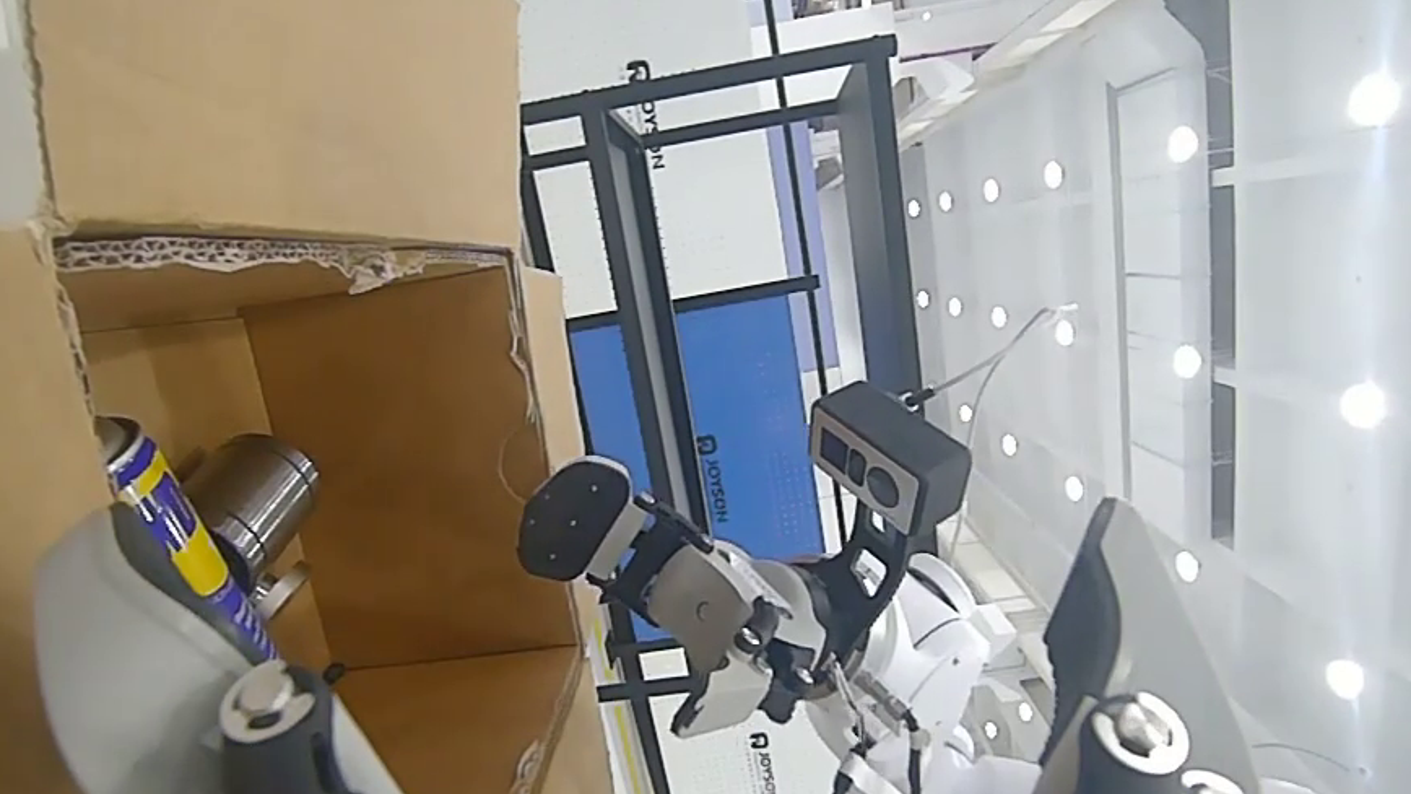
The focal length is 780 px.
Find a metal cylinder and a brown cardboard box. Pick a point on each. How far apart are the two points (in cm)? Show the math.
Metal cylinder: pixel (254, 488), depth ≈ 34.6 cm
Brown cardboard box: pixel (269, 41), depth ≈ 17.2 cm
Difference across the image ≈ 14.9 cm
Depth difference = 34.6 − 17.2 = 17.4 cm
Total distance = √(difference across the image² + depth difference²) = √(14.9² + 17.4²) = 22.9 cm
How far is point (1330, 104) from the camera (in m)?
4.00
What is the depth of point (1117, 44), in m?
5.07
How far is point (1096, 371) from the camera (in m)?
5.85
